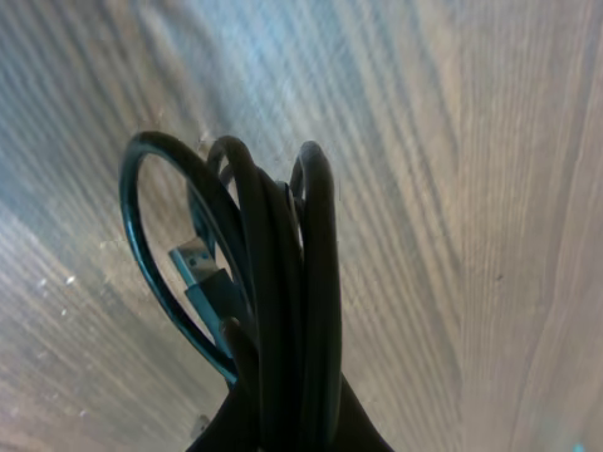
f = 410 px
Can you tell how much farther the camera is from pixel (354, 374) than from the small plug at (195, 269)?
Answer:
Just about 17.5 cm.
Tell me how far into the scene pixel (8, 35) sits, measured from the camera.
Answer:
It's about 12.7 cm away.
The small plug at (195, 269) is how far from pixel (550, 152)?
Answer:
I'd say 23.6 cm.
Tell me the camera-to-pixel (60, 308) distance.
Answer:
It's roughly 18.7 cm from the lens.
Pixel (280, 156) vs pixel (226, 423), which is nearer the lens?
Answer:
The nearer one is pixel (226, 423).
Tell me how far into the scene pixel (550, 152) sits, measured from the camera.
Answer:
About 25.8 cm.
